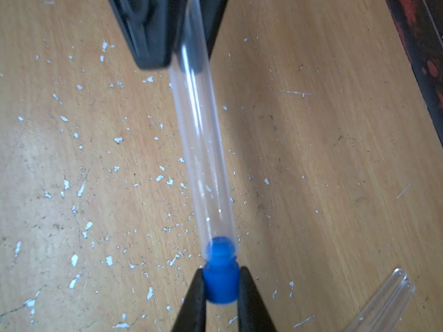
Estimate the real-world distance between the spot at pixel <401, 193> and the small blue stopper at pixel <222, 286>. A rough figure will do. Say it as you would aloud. Fifteen inches
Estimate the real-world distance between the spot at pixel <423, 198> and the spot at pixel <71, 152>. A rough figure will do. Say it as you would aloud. Twenty inches
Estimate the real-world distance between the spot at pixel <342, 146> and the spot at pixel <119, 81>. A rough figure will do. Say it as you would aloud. Thirteen inches
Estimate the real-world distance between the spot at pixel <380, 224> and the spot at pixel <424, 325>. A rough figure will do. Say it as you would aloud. Six inches
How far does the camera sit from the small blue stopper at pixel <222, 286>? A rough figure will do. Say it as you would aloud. Three inches
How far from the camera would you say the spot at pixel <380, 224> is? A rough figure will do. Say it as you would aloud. Thirteen inches
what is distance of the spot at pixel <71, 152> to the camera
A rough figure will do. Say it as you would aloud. Eight inches
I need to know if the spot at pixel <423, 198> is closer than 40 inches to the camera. Yes
